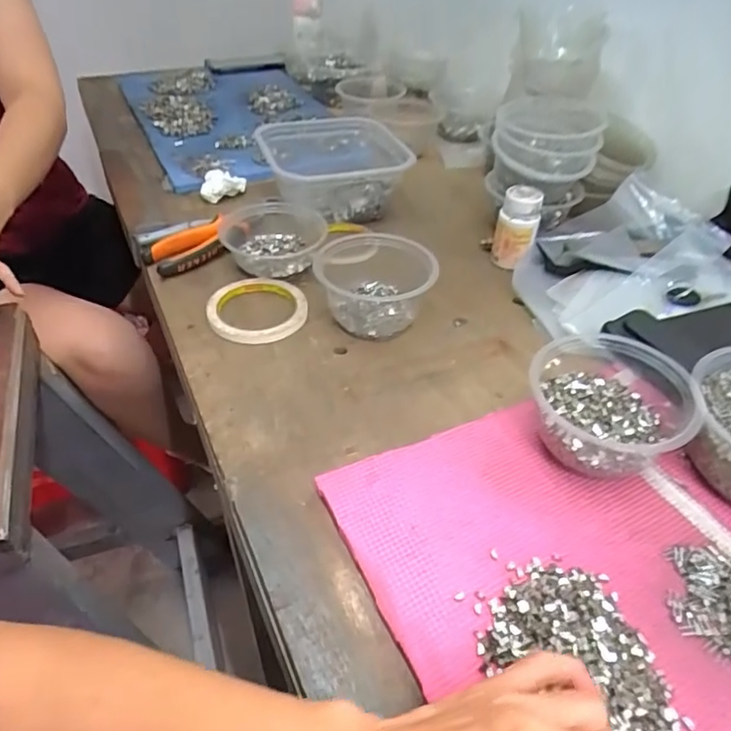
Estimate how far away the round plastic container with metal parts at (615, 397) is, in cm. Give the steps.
Edges: (533, 403), (702, 403)
Actual size ≈ 12.7 cm
Size in the image = 702 - 533 = 169 px
Focal length ≈ 560 px
Distance from the camera = focal length * actual size / size in the image = 560 * 12.7 / 169 = 42.1 cm
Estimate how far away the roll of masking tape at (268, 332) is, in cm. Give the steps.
Edges: (205, 311), (308, 311)
Actual size ≈ 10.3 cm
Size in the image = 308 - 205 = 103 px
Distance from the camera = focal length * actual size / size in the image = 560 * 10.3 / 103 = 56.0 cm
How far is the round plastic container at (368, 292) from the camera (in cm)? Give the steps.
Edges: (313, 272), (439, 272)
Actual size ≈ 12.6 cm
Size in the image = 439 - 313 = 126 px
Distance from the camera = focal length * actual size / size in the image = 560 * 12.6 / 126 = 56.0 cm
